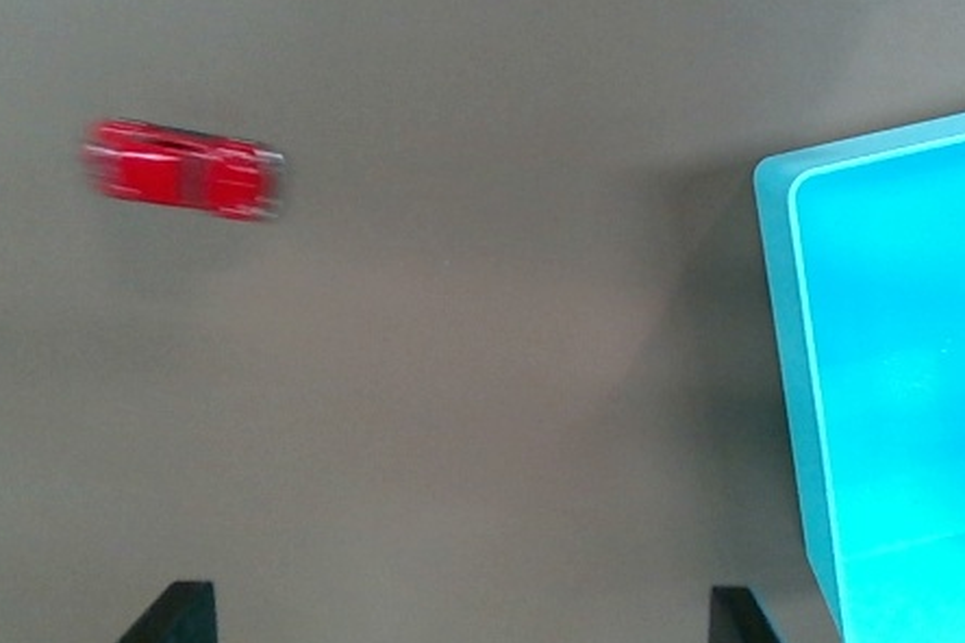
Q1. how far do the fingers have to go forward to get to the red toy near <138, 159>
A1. 33.5 centimeters forward.

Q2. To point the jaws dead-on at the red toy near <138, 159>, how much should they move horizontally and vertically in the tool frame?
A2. It's 21.0 centimeters to the left and 10.2 centimeters up.

